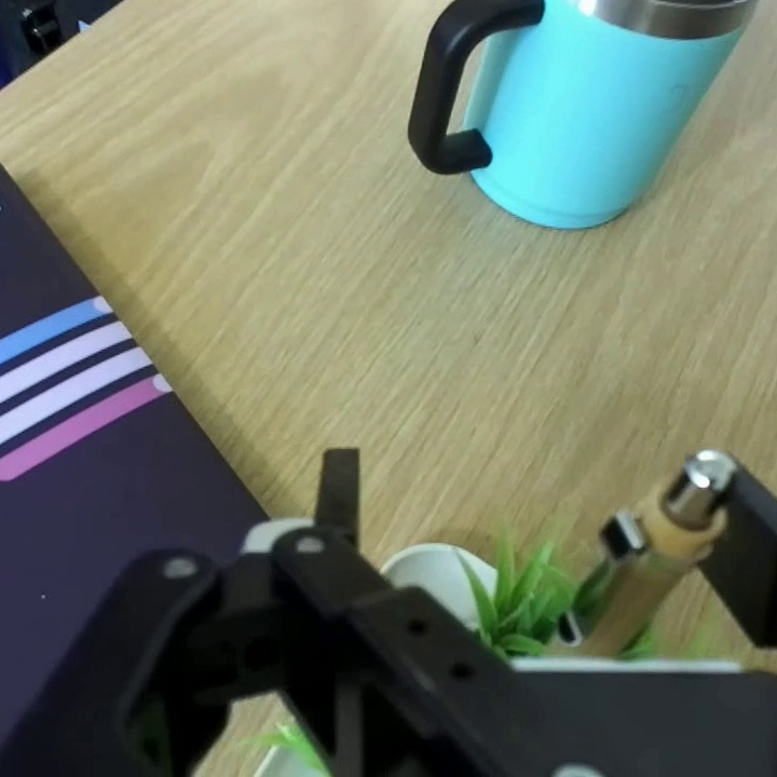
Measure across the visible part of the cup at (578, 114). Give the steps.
Real size ≈ 10.8 cm
Edges: (411, 114), (691, 114)
Size in pixels = 691 - 411 = 280 px
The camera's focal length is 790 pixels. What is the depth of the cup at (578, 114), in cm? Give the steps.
Distance = focal length * real size / size in pixels = 790 * 10.8 / 280 = 30.5 cm
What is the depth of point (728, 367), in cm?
33.0
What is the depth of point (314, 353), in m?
0.305
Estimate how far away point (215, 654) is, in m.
0.112
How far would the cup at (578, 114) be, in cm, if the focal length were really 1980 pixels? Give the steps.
Distance = focal length * real size / size in pixels = 1980 * 10.8 / 280 = 76.4 cm
